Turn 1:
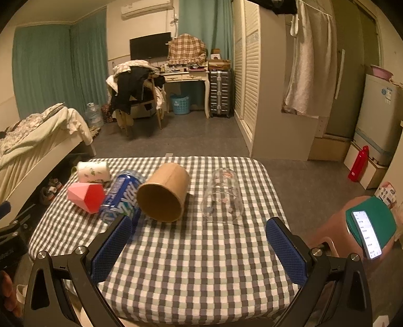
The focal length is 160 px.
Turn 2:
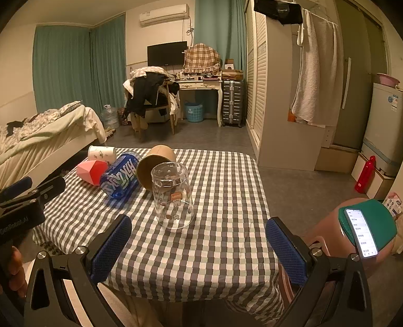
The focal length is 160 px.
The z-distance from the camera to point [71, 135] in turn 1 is 45.4 in.
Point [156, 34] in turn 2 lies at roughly 86.0 in from the camera.
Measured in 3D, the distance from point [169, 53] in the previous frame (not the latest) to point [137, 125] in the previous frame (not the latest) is 50.4 in.
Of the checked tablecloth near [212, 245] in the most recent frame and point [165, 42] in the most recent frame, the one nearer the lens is the checked tablecloth near [212, 245] in the most recent frame.
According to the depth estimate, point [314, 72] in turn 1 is 34.4 in from the camera.
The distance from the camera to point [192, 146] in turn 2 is 72.2 in.
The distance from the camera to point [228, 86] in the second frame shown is 84.3 in.
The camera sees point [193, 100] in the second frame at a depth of 107.1 in.
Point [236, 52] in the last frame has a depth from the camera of 86.7 in.
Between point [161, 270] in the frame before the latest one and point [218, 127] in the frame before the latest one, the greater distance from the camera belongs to point [218, 127] in the frame before the latest one.
